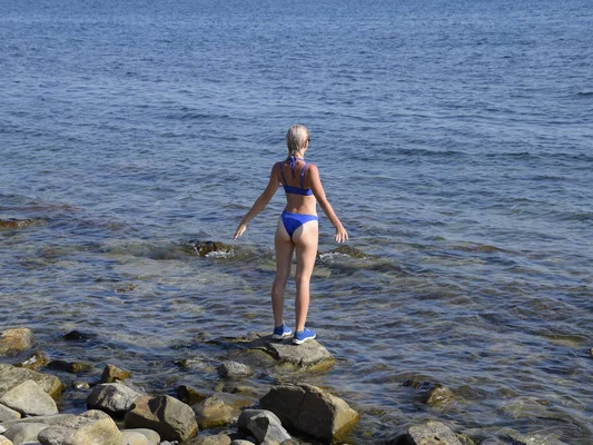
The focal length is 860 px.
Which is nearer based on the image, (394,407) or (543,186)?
(394,407)

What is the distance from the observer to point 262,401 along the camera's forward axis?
315 inches

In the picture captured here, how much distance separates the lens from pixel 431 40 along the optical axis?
52.5m

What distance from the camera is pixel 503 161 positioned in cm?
2048

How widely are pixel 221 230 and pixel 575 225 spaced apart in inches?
249

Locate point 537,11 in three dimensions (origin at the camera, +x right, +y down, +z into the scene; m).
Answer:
(21.54, -18.81, 77.45)

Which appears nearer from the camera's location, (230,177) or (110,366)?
(110,366)

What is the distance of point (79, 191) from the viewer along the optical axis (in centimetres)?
1829

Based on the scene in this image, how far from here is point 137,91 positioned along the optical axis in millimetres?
33506

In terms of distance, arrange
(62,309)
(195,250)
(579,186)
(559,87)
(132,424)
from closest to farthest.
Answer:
(132,424) < (62,309) < (195,250) < (579,186) < (559,87)

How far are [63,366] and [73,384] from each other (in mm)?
534

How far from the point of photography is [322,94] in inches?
1265

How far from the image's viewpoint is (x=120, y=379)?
340 inches

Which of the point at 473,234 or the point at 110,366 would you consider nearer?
the point at 110,366

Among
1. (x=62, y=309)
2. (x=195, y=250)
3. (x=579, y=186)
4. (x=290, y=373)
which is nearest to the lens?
(x=290, y=373)

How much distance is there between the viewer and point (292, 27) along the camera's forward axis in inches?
2751

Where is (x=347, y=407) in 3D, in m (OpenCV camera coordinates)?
(0.46, 1.66, 7.77)

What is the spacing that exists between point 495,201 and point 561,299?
5774 millimetres

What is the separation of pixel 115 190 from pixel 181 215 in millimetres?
2696

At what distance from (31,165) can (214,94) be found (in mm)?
12678

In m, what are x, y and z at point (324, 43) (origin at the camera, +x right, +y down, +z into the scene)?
(1.70, -10.94, 52.97)

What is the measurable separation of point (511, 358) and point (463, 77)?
2706 centimetres

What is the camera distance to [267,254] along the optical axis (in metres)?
13.8
